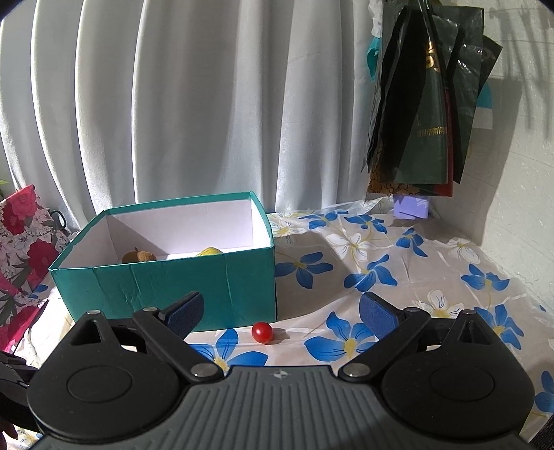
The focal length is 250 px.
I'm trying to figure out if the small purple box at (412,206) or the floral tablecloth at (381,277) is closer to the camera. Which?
The floral tablecloth.
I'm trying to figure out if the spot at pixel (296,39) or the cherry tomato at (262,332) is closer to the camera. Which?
The cherry tomato at (262,332).
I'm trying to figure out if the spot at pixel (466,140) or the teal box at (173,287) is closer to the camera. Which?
The teal box at (173,287).
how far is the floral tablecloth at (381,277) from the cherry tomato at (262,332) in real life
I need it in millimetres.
208 mm.
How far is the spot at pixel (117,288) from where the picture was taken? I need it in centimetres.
24.4 cm.
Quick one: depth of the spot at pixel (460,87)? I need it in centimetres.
28.1 cm.
